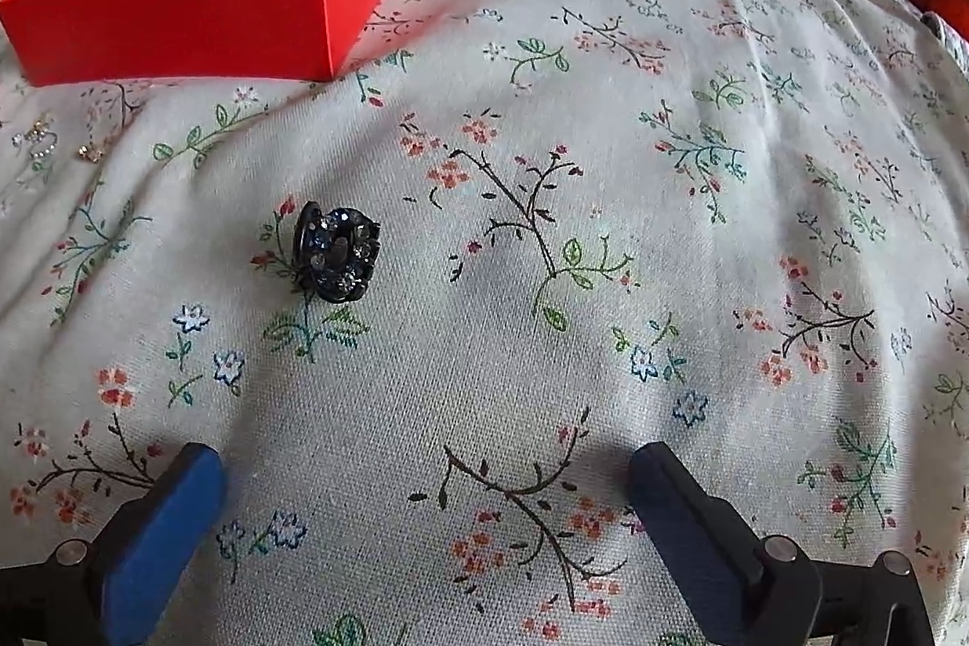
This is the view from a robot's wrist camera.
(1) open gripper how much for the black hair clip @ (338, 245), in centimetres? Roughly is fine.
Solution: 2 cm
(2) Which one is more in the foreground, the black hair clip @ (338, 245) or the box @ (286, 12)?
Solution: The black hair clip
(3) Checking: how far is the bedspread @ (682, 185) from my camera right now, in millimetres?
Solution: 145 mm
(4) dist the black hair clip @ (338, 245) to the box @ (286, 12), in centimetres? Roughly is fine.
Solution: 10 cm
